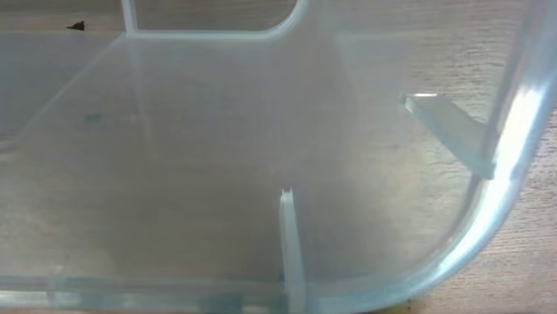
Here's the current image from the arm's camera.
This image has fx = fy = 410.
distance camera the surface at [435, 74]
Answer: ~198 mm
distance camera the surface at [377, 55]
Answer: ~192 mm
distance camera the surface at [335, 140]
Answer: ~212 mm
